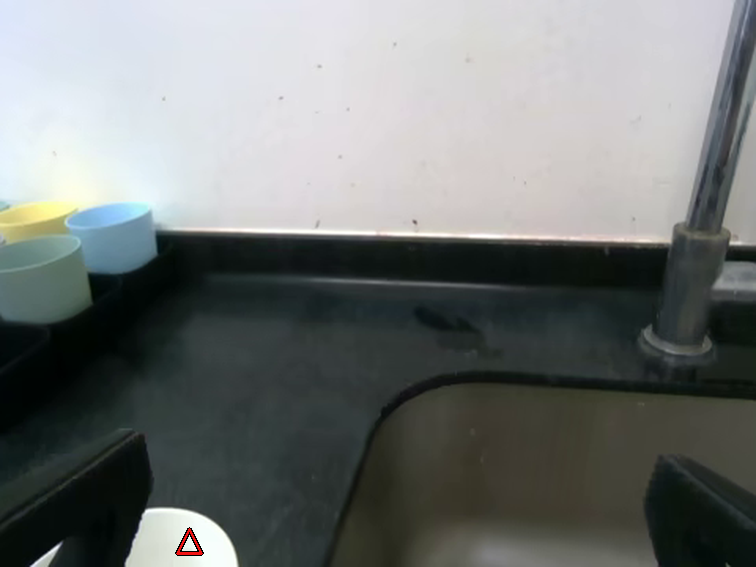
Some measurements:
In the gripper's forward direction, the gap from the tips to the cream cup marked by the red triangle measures 4.5 centimetres.
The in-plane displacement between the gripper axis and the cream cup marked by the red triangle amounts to 7.4 centimetres left and 8.6 centimetres down.
